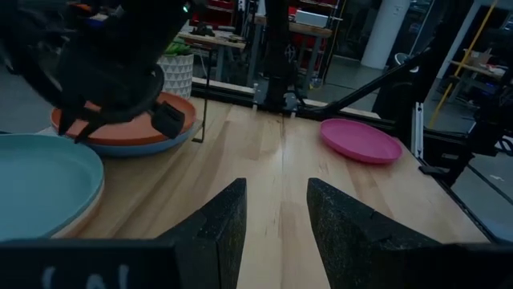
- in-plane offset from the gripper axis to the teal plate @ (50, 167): Left by 26.5cm and down by 7.5cm.
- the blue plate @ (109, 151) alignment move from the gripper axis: Left by 20.8cm and down by 6.7cm.
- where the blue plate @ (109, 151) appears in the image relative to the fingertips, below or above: Above.
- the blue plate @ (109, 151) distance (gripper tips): 31.2cm.
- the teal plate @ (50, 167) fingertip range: 33.4cm.
